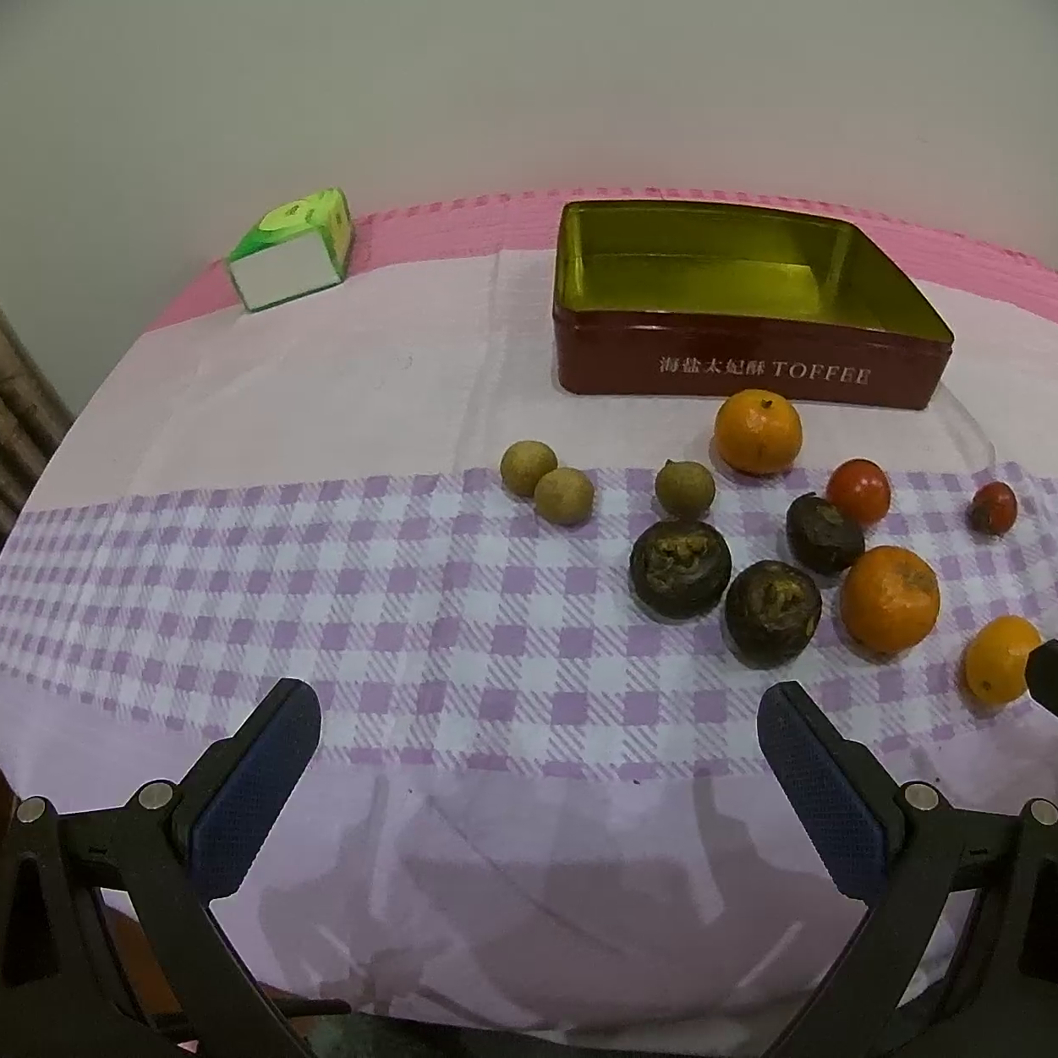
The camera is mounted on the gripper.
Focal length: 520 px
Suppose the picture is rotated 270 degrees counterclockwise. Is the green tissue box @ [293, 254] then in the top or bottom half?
Top.
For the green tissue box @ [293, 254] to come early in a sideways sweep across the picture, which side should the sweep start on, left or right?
Left.
